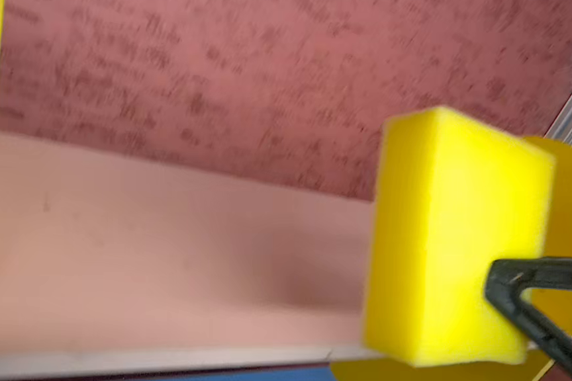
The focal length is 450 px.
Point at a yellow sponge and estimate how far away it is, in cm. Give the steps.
Position in the image: (462, 180)
Endpoints: (439, 364), (473, 119)
Apparent size = √((473 − 439)² + (364 − 119)²) = 247 px
Real size ≈ 8.5 cm
Distance = focal length × real size / apparent size = 450 × 8.5 / 247 = 15.5 cm
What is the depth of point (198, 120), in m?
0.51
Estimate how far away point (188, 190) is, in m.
0.36
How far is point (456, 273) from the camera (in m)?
0.17
